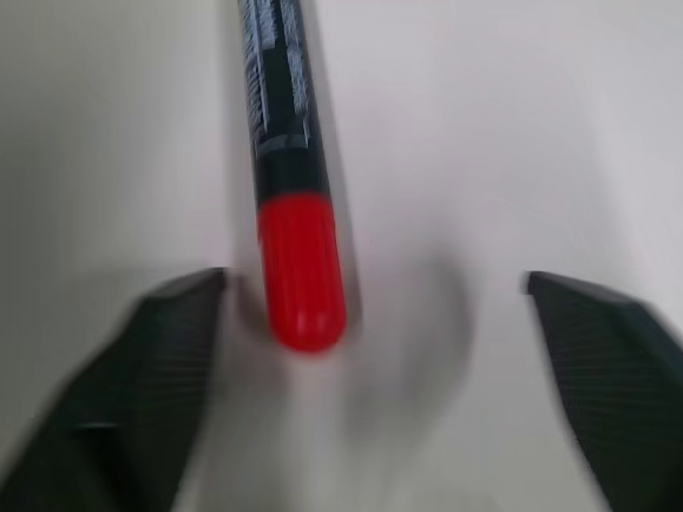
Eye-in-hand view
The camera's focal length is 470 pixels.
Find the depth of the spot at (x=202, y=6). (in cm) About 14.1 centimetres
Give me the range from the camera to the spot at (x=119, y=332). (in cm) About 6.9 centimetres
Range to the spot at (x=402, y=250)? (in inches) About 4.6 inches
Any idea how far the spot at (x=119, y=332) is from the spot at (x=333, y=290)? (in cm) About 4.3 centimetres
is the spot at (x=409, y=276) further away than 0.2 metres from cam No
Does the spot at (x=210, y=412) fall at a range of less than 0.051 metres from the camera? No
